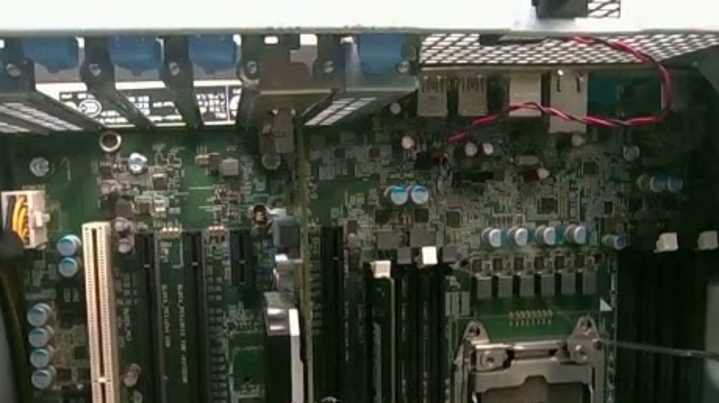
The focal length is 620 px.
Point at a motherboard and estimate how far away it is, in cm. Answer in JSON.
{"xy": [388, 269], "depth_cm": 26.4}
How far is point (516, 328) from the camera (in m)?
0.292
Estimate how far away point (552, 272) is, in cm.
29.0
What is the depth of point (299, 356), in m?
0.214
